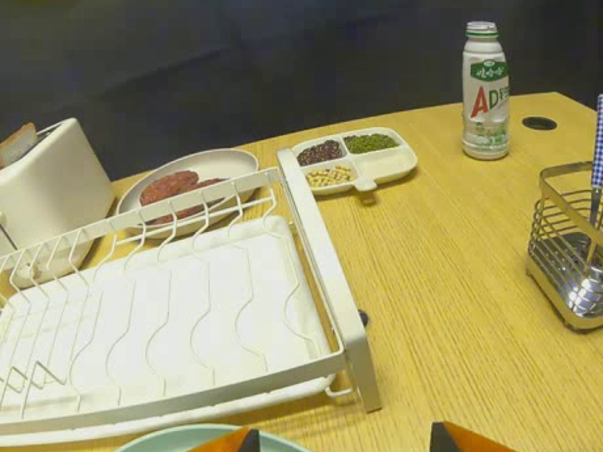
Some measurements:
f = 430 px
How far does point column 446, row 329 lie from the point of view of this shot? 0.289 m
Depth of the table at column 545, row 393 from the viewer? 0.217 m
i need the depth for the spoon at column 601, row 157 0.255 m
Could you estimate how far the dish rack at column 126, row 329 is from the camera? 0.365 m
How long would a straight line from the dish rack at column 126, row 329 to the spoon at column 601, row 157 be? 0.429 m
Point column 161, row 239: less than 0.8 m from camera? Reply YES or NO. YES
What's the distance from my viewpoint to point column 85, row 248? 0.487 m
